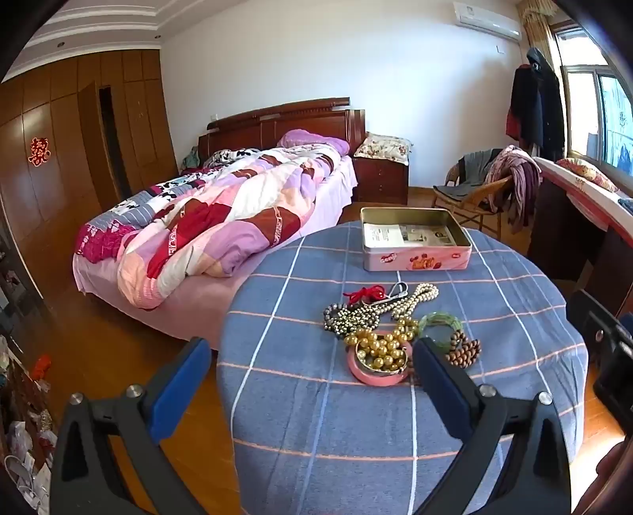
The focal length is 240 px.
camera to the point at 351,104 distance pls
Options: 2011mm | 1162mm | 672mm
2011mm
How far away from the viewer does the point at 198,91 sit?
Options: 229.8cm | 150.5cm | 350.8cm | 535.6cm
229.8cm
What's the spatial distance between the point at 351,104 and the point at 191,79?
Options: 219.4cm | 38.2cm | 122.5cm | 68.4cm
219.4cm
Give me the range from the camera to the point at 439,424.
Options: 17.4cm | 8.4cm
17.4cm
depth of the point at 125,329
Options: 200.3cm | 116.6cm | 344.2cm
116.6cm
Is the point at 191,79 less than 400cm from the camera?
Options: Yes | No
Yes
